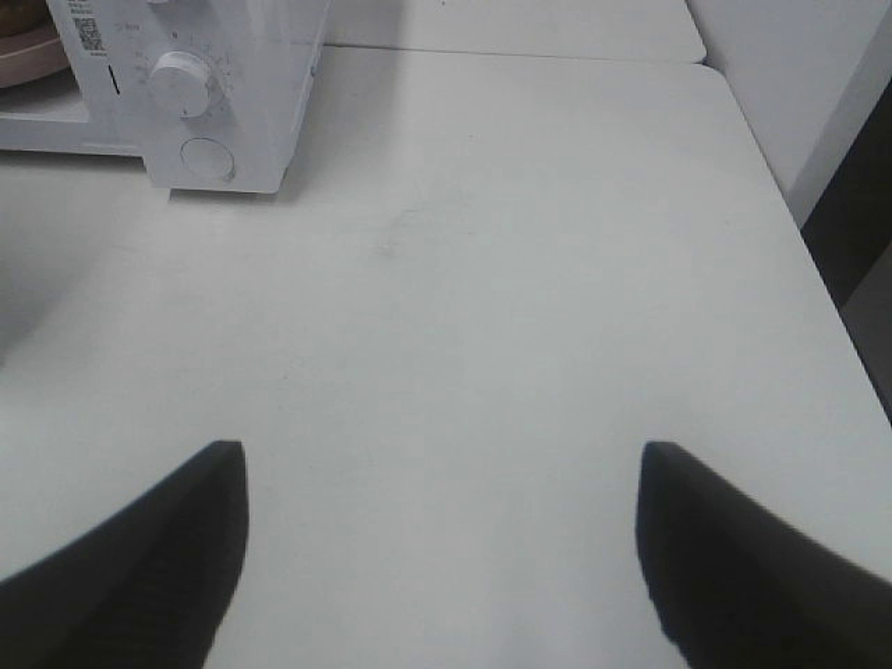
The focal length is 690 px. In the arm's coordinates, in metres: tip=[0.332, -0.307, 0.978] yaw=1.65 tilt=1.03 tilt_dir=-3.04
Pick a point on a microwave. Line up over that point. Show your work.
Microwave: pixel (209, 84)
Going straight down, the gripper lands: below the picture
Gap right in the picture ≈ -0.145 m
Gap up in the picture ≈ 0.330 m
Picture right, in the arm's axes = (cos(yaw), sin(yaw)) = (cos(1.65), sin(1.65)) = (-0.079, 0.997)
Picture up, in the arm's axes = (-sin(yaw), cos(yaw)) = (-0.997, -0.079)
Move = gap right × picture right + gap up × picture up = -0.145 × (-0.079, 0.997) + 0.330 × (-0.997, -0.079) = (-0.318, -0.171) m
Target = tip + move = (0.332, -0.307) + (-0.318, -0.171) = (0.014, -0.478) m
Distance to move = √((-0.318)² + (-0.171)²) = 0.361 m
Lined up already (within 0.02 m)? 0.361 ≥ 0.02, so no
